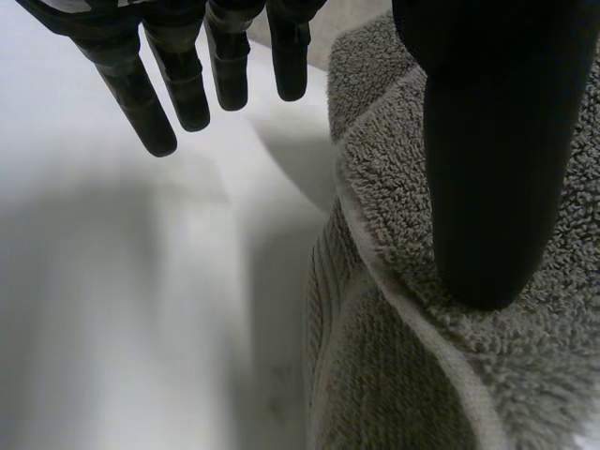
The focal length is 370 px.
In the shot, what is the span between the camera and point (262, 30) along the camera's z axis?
0.679 m
